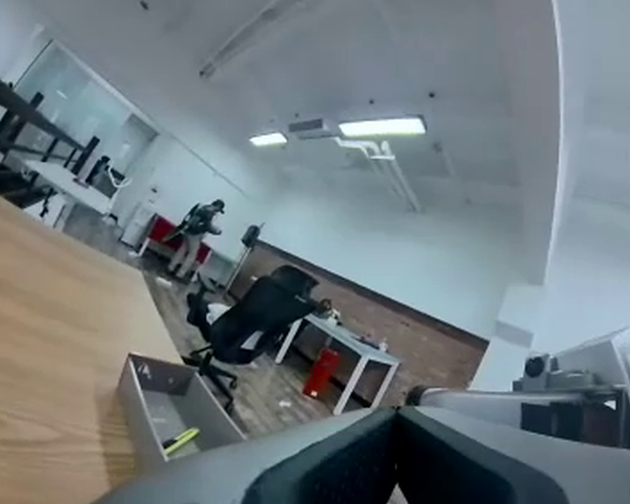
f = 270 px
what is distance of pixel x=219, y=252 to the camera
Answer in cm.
578.7

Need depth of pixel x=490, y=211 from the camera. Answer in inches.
118.7

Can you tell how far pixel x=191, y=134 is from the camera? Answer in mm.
5123

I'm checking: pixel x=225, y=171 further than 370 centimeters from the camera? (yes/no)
Yes

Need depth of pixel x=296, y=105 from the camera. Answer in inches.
169.9

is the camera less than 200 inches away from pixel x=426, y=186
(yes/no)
Yes

